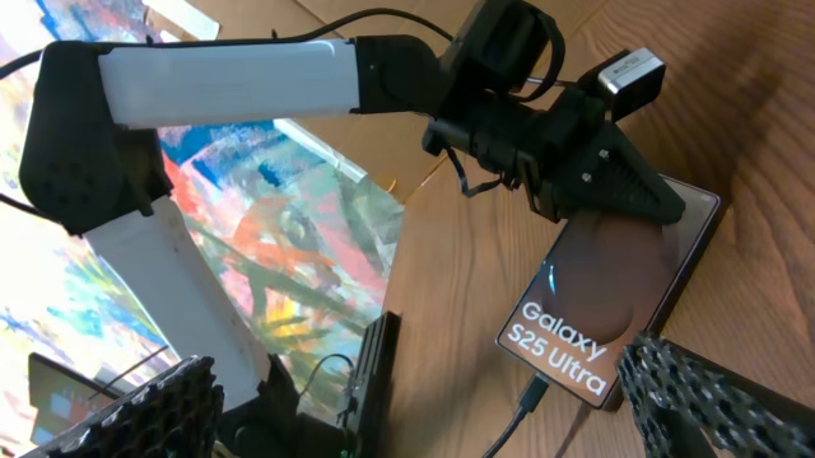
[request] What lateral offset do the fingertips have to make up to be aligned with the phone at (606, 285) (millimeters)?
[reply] I need to move sideways to line up with the phone at (606, 285), and the move is 132 millimetres right.
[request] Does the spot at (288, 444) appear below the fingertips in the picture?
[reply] Yes.
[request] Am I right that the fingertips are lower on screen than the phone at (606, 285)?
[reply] Yes.
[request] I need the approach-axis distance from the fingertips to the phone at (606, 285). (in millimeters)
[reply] Along the tool axis, the phone at (606, 285) sits beyond the tool tip by 158 millimetres.
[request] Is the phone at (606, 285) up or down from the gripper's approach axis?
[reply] To aim directly at the phone at (606, 285), the end effector must shift, in its own frame, down.
